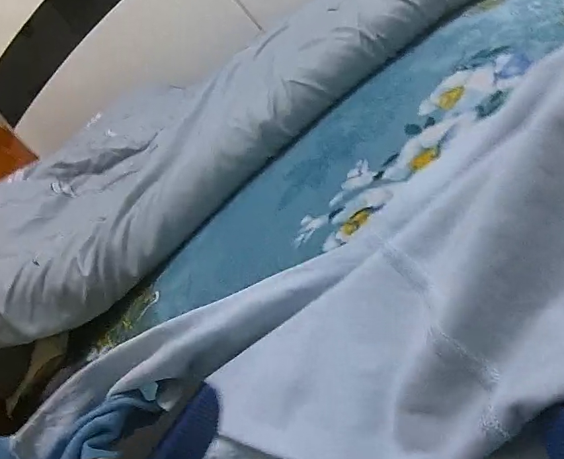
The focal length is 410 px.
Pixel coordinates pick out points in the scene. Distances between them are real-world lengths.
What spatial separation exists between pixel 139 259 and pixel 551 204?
0.455 m

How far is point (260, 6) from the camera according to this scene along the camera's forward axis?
1453 millimetres

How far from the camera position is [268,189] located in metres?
0.415

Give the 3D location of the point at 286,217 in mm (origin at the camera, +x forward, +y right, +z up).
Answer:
(349, 4, 10)

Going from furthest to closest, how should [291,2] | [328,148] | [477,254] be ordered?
[291,2] → [328,148] → [477,254]

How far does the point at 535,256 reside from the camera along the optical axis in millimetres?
99

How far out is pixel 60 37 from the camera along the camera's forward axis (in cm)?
143.1

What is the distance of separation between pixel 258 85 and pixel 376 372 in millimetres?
435

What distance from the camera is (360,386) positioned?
14.8 centimetres

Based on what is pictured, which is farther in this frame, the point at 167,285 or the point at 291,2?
the point at 291,2

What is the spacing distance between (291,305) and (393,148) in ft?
0.551

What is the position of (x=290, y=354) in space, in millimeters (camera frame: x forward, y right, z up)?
(180, 3, -57)

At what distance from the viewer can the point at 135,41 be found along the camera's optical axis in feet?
4.674

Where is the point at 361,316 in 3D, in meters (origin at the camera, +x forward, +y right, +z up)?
(0.162, 0.033, -0.036)

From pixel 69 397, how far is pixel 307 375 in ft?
0.638

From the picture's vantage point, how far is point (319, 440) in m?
0.150

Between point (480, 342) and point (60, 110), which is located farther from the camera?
point (60, 110)

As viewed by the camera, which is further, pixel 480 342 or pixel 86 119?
pixel 86 119

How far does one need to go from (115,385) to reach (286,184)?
0.241 meters

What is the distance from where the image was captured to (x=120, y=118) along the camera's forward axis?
96.9 cm

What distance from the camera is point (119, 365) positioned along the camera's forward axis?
0.236 m

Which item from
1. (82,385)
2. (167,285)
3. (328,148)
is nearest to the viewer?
(82,385)

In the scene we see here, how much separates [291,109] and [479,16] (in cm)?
24.1
